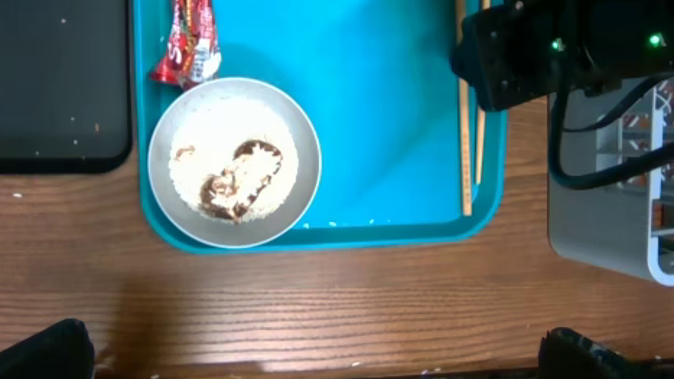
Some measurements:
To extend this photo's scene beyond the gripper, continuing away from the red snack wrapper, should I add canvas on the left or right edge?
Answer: Right
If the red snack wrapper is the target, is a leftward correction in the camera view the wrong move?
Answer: No
